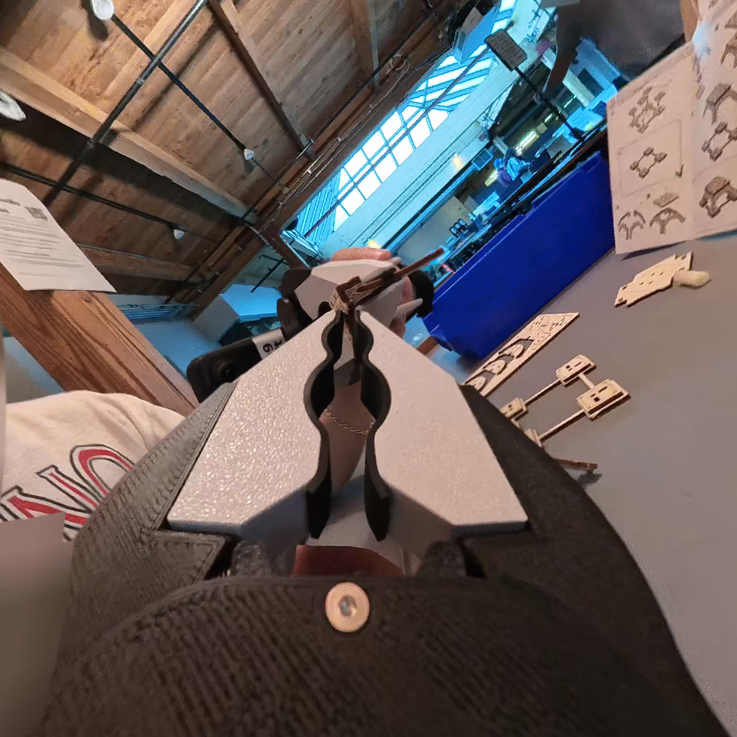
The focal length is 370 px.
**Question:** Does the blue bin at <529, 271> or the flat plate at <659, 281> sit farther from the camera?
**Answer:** The blue bin

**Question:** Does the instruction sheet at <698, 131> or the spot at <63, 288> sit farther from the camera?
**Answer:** The spot at <63, 288>

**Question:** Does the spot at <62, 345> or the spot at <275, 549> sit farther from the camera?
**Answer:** The spot at <62, 345>

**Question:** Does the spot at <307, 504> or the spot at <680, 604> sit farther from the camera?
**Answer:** The spot at <680, 604>

